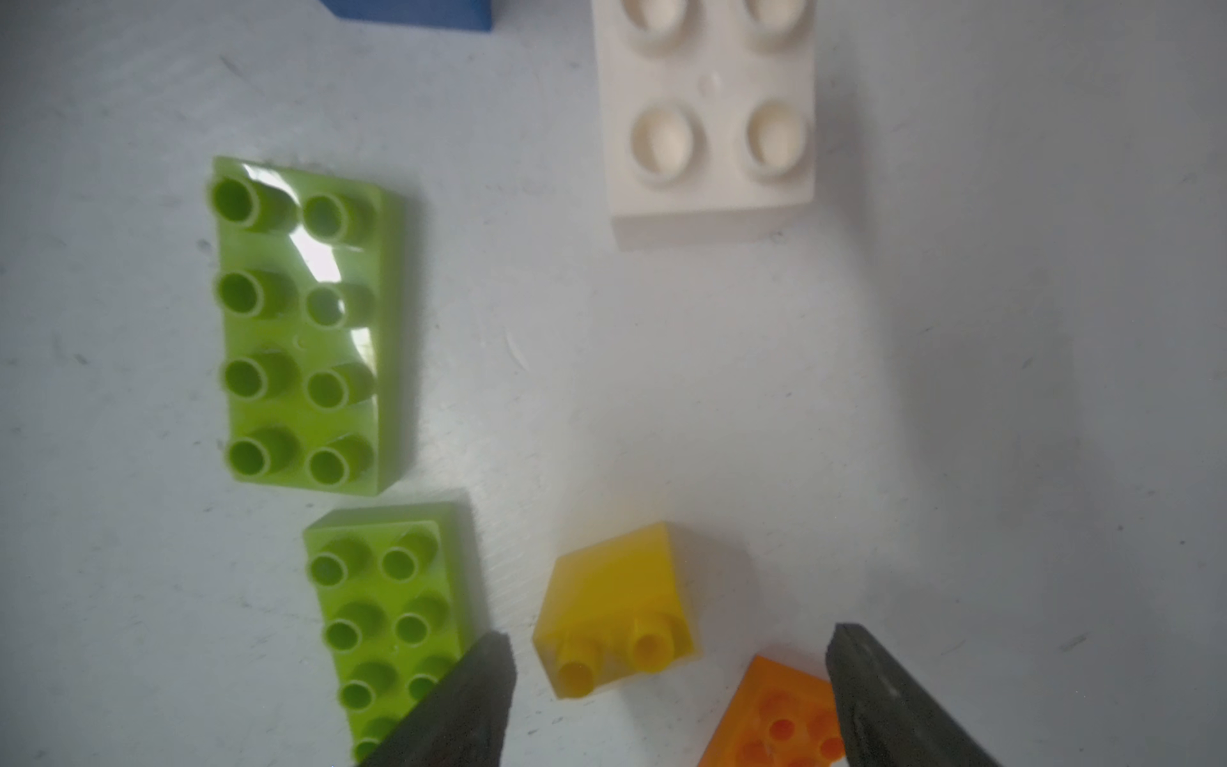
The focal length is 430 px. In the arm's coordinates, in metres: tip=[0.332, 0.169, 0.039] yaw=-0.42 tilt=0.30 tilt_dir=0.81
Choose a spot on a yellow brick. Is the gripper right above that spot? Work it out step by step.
Yellow brick: at (617, 617)
Going straight down, the gripper lands at: (647, 641)
Gap right in the picture ≈ -0.007 m
Gap up in the picture ≈ 0.008 m
Picture right, in the arm's axes = (cos(yaw), sin(yaw)) = (cos(-0.42), sin(-0.42)) = (0.913, -0.408)
Picture up, in the arm's axes = (-sin(yaw), cos(yaw)) = (0.408, 0.913)
Move = gap right · picture right + gap up · picture up = -0.007 · (0.913, -0.408) + 0.008 · (0.408, 0.913) = (-0.003, 0.010) m
Target = tip + move = (0.332, 0.169) + (-0.003, 0.010) = (0.329, 0.179) m
Length of the move = √((-0.003)² + 0.010²) = 0.010 m
Lined up (within 0.02 m)? 0.010 < 0.02, so yes
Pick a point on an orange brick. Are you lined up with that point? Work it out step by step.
Orange brick: at (777, 718)
Going straight down, the gripper lands at: (647, 641)
Gap right in the picture ≈ 0.039 m
Gap up in the picture ≈ -0.035 m
Picture right, in the arm's axes = (cos(yaw), sin(yaw)) = (cos(-0.42), sin(-0.42)) = (0.913, -0.408)
Picture up, in the arm's axes = (-sin(yaw), cos(yaw)) = (0.408, 0.913)
Move = gap right · picture right + gap up · picture up = 0.039 · (0.913, -0.408) + (-0.035) · (0.408, 0.913) = (0.021, -0.048) m
Target = tip + move = (0.332, 0.169) + (0.021, -0.048) = (0.353, 0.121) m
Length of the move = √(0.021² + (-0.048)²) = 0.052 m
Lined up (within 0.02 m)? 0.052 ≥ 0.02, so no
